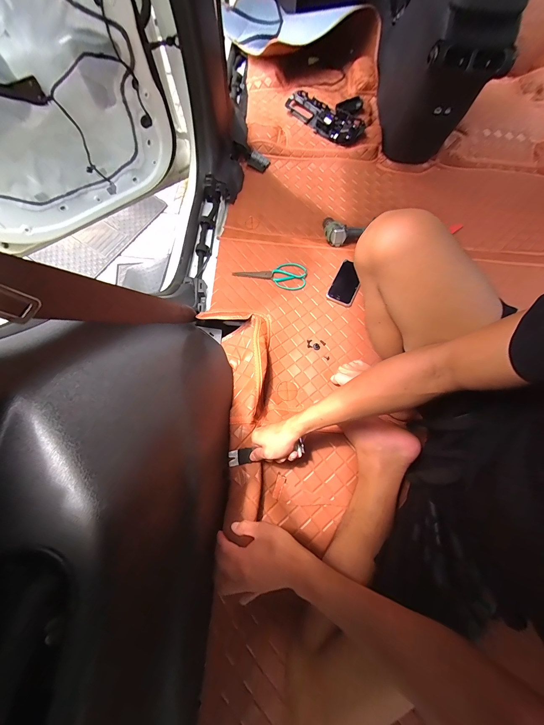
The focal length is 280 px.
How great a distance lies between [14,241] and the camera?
82.5cm

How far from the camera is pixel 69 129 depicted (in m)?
0.679

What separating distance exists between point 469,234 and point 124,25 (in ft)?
3.991

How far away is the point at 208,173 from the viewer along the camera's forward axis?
0.933 m

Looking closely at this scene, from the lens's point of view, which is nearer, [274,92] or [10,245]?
[10,245]

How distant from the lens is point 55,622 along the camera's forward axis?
223mm

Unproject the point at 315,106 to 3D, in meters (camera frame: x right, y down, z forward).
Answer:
(0.159, -0.936, 1.012)

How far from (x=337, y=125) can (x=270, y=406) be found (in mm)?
1049

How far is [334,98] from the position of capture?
1.029 m

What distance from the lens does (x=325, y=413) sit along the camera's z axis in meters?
0.482

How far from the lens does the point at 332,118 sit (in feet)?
3.308

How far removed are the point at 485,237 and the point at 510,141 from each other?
32.0cm

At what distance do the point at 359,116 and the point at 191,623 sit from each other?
1440 millimetres

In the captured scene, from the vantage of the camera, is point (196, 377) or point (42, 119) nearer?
point (196, 377)

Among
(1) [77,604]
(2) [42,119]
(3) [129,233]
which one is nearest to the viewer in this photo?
(1) [77,604]

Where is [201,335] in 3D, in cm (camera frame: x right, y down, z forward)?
(-18.2, -7.1, 71.4)

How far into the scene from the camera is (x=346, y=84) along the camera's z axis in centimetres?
106.4

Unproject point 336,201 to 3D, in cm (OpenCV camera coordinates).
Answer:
(23.9, -59.8, 102.8)

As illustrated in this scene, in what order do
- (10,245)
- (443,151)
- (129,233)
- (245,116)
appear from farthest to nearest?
(129,233) → (245,116) → (443,151) → (10,245)

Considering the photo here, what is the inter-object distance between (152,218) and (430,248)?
153.3cm

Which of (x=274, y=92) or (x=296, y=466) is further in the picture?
(x=274, y=92)

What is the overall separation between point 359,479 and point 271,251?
2.258 ft

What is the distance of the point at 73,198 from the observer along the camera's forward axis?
835 mm
